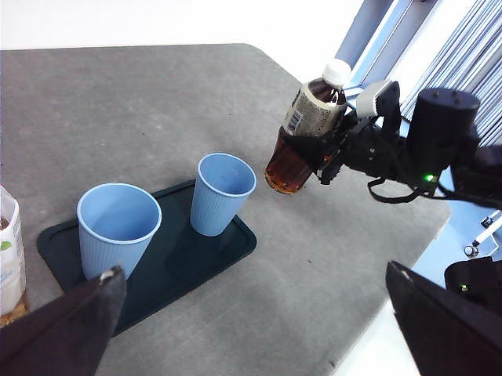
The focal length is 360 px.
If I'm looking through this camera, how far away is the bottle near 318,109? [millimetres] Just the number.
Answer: 483
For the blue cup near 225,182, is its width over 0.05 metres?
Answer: yes
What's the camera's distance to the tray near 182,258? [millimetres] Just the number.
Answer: 494
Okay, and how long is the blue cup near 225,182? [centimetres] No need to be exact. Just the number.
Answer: 12
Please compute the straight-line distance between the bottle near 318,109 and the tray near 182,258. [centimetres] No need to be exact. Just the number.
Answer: 28
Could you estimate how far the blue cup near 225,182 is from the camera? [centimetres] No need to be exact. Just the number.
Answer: 53
